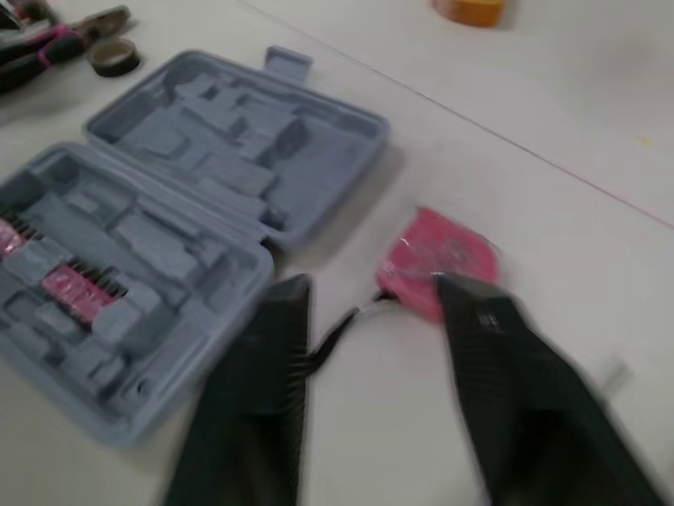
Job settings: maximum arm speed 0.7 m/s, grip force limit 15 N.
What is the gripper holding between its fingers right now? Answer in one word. Nothing
Could you check which is nearer to the camera, pixel (283, 363) or pixel (181, 196)? Reply in plain English. Pixel (283, 363) is in front.
camera distance: pixel (206, 289) less than pixel (408, 152)? (Y/N) Y
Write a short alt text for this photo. Gripper above a white worktop with tools
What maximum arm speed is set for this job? 0.7 m/s
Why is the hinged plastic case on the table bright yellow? The hinged case isn't yellow; it is blue-grey.
What distance is the tape measure seen at (438, 259) from the camera at? Reply in plain English. It's 23.3 cm away.
